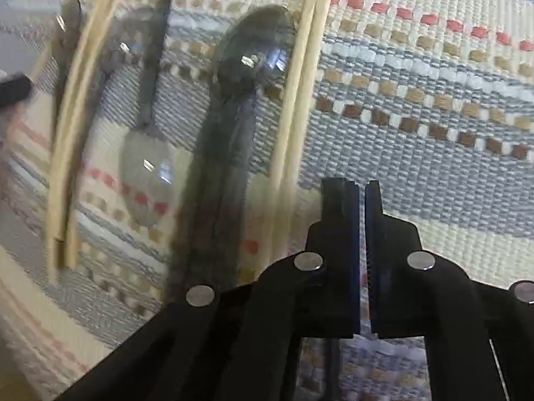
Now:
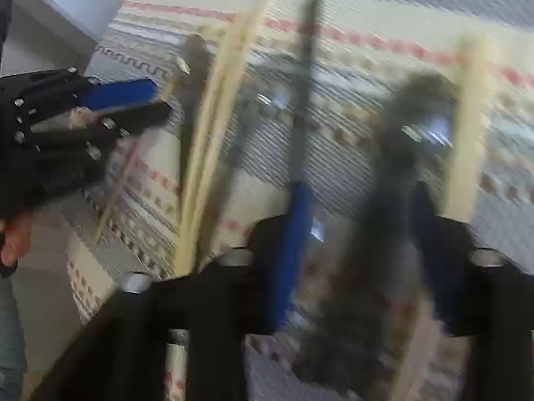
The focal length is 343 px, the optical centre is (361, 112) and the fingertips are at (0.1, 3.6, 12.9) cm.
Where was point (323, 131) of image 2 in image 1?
[172, 70]
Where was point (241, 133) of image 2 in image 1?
[105, 82]
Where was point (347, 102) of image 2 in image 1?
[193, 40]
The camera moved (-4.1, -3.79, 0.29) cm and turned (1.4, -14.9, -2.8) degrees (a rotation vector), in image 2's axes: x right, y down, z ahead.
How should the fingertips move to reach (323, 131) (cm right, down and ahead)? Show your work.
Match in image 1: (172, 70)
Lens distortion: too large to triangulate
Depth ≈ 21.2 cm
Right of the camera = (x - centre x) × depth / focal length = (323 - 361) × 21.2 / 343 = -2.3 cm
Down from the camera = (y - centre y) × depth / focal length = (131 - 112) × 21.2 / 343 = 1.2 cm
Offset = (right, down, depth) - fingertips = (-2.3, 1.2, 21.2) - (0.1, 3.6, 12.9) = (-2.4, -2.4, 8.3) cm
Would the fingertips close on that exact spot? no
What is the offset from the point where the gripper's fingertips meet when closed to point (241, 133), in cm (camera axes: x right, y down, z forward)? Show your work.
Match in image 1: (105, 82)
Lens distortion: too large to triangulate
Depth ≈ 22.7 cm
Right of the camera ≈ -8.3 cm
Down from the camera ≈ 1.5 cm
Offset = (right, down, depth) - fingertips = (-8.3, 1.5, 22.7) - (0.1, 3.6, 12.9) = (-8.4, -2.1, 9.8) cm
Would the fingertips close on that exact spot? no
